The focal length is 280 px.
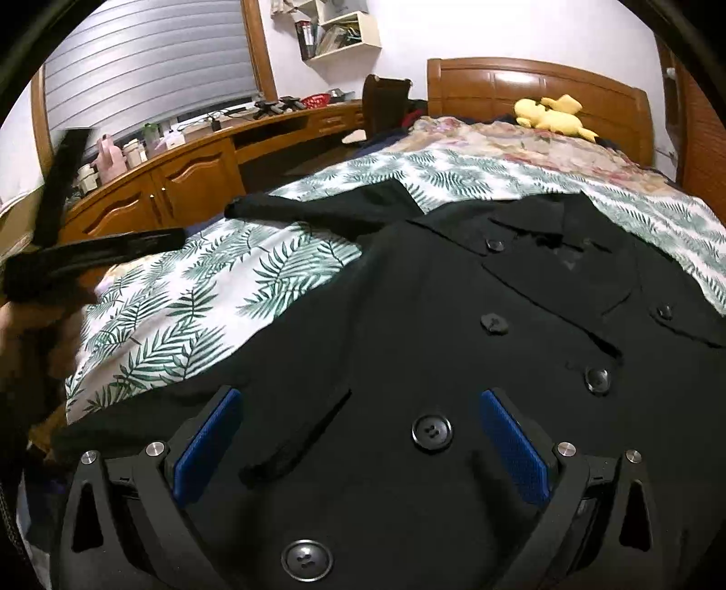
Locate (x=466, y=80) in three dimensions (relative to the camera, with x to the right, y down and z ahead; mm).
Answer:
(621, -1372, 1209)

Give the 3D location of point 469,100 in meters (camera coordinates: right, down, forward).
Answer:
(0.629, -1.234, 1.261)

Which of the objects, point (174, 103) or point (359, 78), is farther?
point (359, 78)

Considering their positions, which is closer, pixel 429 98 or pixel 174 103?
pixel 174 103

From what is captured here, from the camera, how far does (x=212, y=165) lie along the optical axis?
3.224ft

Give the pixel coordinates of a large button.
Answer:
[431, 431]

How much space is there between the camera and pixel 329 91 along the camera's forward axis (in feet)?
5.60

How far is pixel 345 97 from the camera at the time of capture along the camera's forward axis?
5.589 feet

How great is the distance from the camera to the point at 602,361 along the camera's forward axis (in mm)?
215

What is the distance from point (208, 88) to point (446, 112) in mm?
1446

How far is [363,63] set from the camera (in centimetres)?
145.9

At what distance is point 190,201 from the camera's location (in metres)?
0.96

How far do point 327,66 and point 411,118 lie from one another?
2.853 feet

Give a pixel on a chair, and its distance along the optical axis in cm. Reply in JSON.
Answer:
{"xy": [386, 105], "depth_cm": 118.5}

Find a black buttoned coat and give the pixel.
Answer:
(453, 309)

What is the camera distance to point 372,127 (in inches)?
46.28

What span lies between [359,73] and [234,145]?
118.3cm

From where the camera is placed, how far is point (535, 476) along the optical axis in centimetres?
6.3

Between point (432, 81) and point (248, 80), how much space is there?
117.8 centimetres
